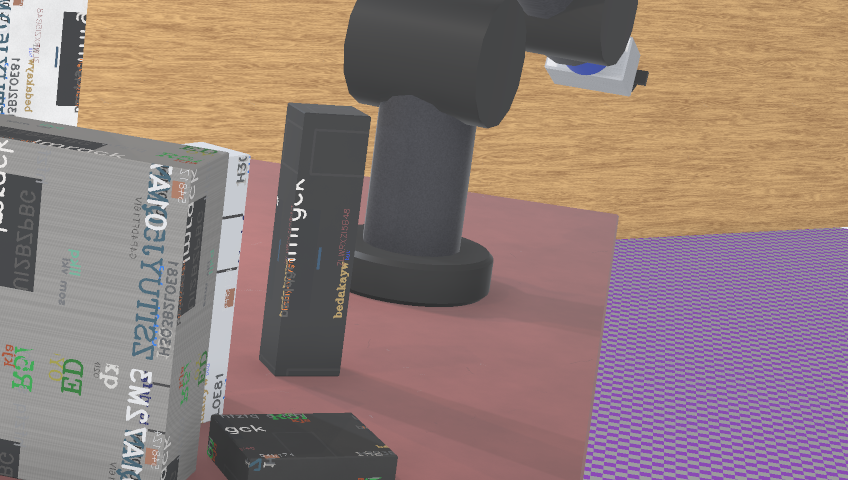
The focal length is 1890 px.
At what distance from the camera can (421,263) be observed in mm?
1506

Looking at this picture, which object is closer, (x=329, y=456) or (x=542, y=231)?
(x=329, y=456)

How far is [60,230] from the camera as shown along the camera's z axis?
1013 millimetres

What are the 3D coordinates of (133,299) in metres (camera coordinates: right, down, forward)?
(-0.155, 0.032, 1.012)

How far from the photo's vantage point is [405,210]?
1521 millimetres

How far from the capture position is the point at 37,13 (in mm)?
1093

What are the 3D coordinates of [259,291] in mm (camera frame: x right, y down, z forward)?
(-130, 41, 1495)

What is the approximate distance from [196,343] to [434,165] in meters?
0.494

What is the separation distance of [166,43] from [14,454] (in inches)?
120.31

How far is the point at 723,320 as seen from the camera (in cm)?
432.4

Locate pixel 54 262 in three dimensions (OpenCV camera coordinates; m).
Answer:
(-0.199, 0.012, 1.018)

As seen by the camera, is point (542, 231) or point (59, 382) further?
point (542, 231)

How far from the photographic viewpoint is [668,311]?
14.238ft

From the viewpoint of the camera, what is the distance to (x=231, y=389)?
1249 millimetres

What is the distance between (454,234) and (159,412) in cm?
55.5

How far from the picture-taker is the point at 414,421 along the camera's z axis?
123.3 cm

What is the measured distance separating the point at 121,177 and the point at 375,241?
21.76 inches

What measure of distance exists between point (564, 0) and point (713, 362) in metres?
2.386

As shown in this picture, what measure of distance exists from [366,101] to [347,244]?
11.16 inches

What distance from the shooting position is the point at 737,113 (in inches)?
203.85
